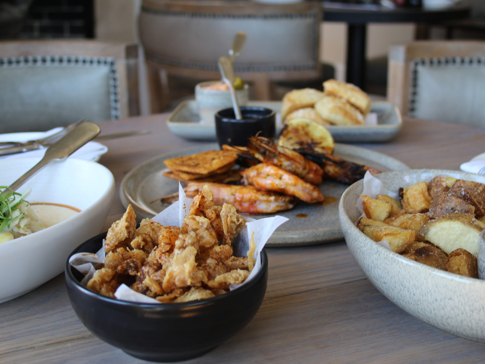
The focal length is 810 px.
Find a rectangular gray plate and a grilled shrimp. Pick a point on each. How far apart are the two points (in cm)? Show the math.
Rectangular gray plate: pixel (340, 133), depth ≈ 93.0 cm
Grilled shrimp: pixel (244, 197), depth ≈ 69.9 cm
Gap in the image plane ≈ 12.5 cm
Depth gap = 93.0 - 69.9 = 23.1 cm
Distance = √(gap in the image plane² + depth gap²) = √(12.5² + 23.1²) = 26.3 cm
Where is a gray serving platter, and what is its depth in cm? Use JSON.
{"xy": [300, 216], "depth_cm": 70.8}
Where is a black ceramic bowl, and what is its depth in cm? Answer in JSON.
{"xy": [164, 319], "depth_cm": 49.2}
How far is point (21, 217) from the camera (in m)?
0.609
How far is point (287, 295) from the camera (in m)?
0.599
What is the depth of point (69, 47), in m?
1.231
